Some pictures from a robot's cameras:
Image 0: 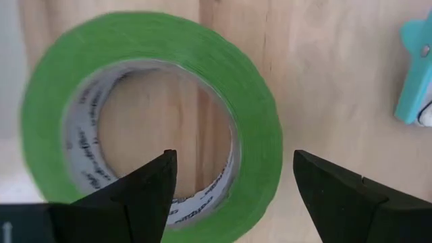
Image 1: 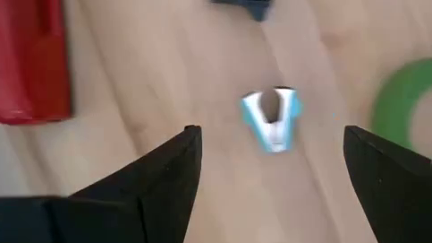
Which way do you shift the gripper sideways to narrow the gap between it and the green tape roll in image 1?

right

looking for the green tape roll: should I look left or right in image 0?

left

